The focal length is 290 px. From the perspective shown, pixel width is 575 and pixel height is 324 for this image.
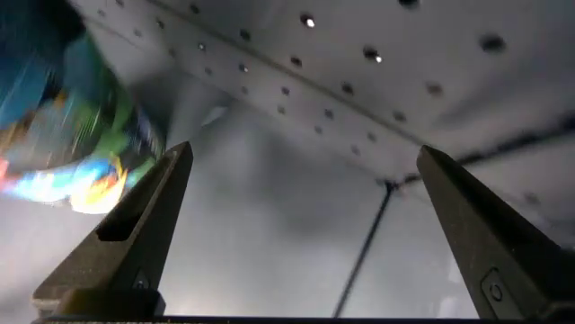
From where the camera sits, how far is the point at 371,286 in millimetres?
198

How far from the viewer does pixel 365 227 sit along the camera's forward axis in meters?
0.209

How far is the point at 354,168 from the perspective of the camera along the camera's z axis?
0.217 m

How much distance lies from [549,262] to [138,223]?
10.2 centimetres

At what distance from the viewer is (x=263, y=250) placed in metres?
0.194

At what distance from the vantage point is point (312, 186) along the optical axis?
8.31 inches

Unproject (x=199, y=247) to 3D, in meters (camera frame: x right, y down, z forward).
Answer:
(-0.054, 0.055, 0.189)

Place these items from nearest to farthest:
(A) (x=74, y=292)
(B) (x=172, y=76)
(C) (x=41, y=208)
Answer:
(A) (x=74, y=292)
(C) (x=41, y=208)
(B) (x=172, y=76)

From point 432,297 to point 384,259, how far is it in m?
0.041

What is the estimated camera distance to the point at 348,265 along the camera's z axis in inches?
7.85

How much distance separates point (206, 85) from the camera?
0.219m

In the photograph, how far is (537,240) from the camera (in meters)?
0.074

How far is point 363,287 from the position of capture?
197mm

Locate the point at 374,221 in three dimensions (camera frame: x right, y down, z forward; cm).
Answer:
(6.4, 4.3, 21.0)

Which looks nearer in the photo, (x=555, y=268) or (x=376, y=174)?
(x=555, y=268)

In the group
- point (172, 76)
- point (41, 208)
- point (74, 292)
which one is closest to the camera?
point (74, 292)

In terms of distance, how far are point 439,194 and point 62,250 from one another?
0.201 metres

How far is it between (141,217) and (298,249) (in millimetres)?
134

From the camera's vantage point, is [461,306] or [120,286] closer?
[120,286]

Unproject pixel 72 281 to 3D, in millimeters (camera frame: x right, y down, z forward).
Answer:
(-46, 26, 64)

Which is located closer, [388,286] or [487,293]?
[487,293]

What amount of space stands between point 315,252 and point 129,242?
0.145m

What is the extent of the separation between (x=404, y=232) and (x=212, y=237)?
0.439 ft
